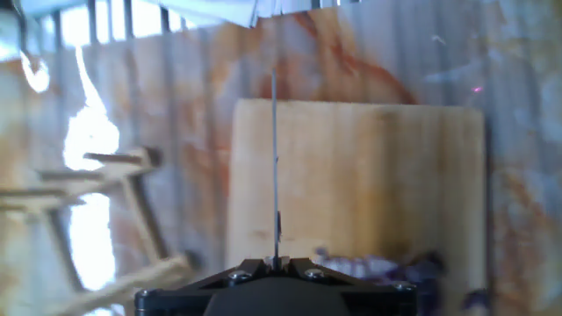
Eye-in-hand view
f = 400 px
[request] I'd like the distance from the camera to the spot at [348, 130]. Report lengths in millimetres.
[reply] I'd say 380 mm.
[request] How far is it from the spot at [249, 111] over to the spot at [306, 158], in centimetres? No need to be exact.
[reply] roughly 7 cm
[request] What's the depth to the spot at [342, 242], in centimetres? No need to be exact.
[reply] Estimated at 37 cm.
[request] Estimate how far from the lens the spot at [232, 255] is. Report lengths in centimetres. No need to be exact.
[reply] Approximately 38 cm.
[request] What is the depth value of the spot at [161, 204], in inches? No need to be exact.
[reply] Maybe 16 in.
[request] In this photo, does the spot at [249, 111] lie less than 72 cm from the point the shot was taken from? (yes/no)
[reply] Yes
